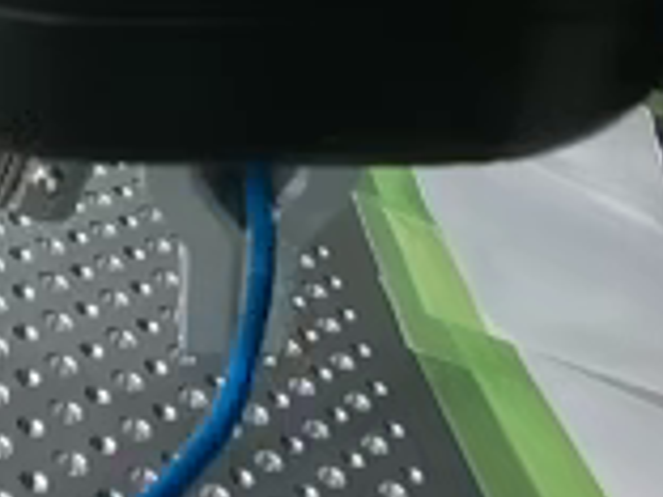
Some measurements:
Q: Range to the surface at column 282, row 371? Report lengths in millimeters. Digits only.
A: 401
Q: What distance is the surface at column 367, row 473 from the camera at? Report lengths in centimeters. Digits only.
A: 37.7
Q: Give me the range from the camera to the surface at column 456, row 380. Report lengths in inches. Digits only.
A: 17.7
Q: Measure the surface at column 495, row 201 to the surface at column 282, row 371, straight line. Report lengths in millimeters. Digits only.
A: 256
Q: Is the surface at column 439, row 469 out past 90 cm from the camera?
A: Nope
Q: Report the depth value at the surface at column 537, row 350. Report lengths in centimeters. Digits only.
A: 50.1
